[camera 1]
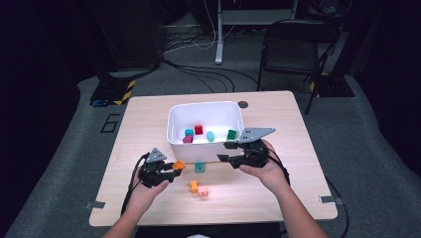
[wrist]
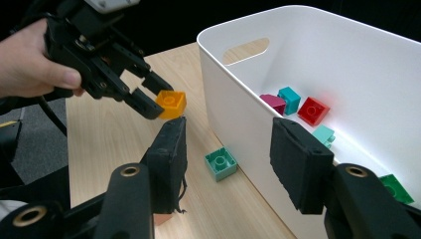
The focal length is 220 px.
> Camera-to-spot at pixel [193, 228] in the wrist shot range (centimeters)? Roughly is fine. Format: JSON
{"answer_cm": 24}
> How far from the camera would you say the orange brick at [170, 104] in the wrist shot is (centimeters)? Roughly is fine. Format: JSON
{"answer_cm": 25}
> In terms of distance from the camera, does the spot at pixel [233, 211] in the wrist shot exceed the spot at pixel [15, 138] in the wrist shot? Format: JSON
{"answer": false}
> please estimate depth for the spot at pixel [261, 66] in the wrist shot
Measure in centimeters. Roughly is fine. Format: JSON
{"answer_cm": 35}
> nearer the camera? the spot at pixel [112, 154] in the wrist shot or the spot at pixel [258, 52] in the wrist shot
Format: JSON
{"answer": "spot at pixel [112, 154] in the wrist shot"}
